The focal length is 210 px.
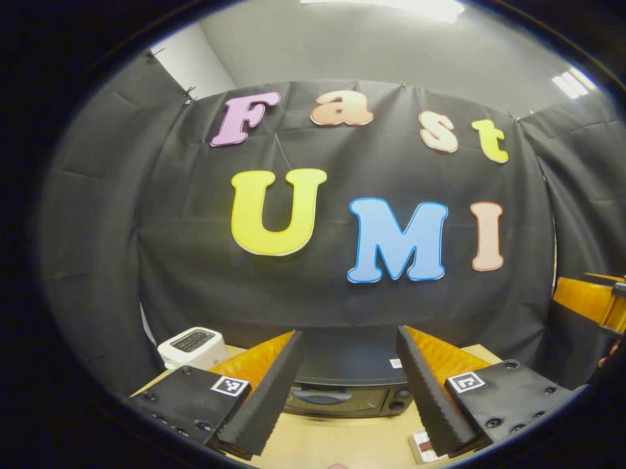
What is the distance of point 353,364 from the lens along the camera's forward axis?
37.5 centimetres

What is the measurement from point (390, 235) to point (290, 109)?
72.4 cm

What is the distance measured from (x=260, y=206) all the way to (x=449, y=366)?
0.72 meters

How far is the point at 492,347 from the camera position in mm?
545

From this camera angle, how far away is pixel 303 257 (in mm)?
686

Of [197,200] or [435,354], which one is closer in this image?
[435,354]

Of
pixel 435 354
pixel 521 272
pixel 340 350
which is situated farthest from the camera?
pixel 521 272

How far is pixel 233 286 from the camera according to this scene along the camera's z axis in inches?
27.64

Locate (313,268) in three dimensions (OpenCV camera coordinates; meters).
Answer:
(0.002, 0.125, 0.680)

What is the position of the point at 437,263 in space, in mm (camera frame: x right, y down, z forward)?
(432, 116, 631)

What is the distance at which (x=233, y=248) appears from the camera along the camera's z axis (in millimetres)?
712

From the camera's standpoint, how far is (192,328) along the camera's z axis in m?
0.55

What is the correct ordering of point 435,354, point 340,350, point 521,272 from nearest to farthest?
point 435,354, point 340,350, point 521,272

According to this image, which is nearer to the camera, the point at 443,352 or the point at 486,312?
the point at 443,352

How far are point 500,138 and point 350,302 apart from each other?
44.01 inches

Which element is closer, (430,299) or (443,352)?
(443,352)

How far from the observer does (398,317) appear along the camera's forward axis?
0.63 m

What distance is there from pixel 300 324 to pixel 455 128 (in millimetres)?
1100

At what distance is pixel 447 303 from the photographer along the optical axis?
0.61 meters

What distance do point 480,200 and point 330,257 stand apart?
64.7 cm

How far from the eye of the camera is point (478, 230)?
615 mm

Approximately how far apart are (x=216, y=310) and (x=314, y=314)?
389 mm

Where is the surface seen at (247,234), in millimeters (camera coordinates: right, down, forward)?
(-232, -2, 709)
